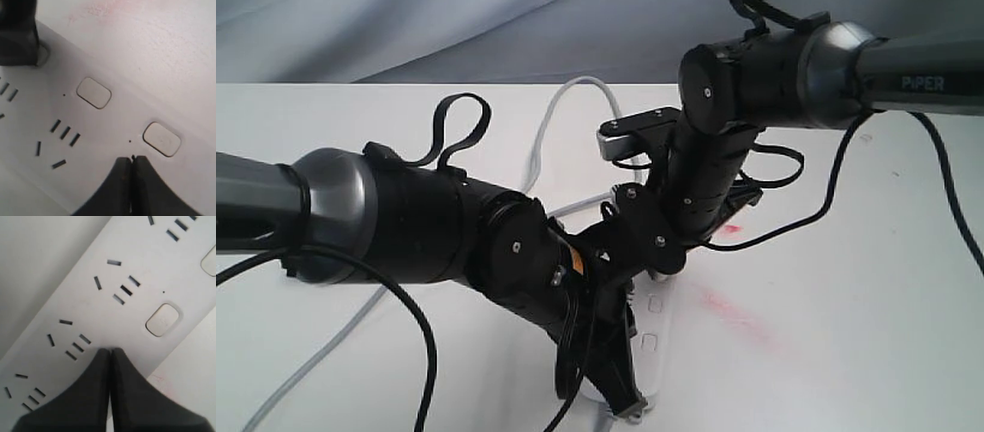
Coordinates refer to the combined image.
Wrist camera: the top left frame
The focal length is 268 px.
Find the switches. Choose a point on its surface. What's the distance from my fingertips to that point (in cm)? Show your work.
Where the fingertips would meet: at (133, 188), depth ≈ 12.0 cm
Switches: at (161, 139), depth ≈ 14.8 cm
Ahead = object depth - fingertip depth = 14.8 - 12.0 = 2.8 cm
Right of the fingertips ≈ 1.6 cm
Down from the fingertips ≈ -1.9 cm
Distance = sqrt(ahead^2 + right^2 + down^2) = sqrt(2.8^2 + 1.6^2 + (-1.9)^2) = 3.7 cm
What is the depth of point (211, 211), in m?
0.138
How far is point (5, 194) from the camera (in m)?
0.160
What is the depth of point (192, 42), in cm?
15.9
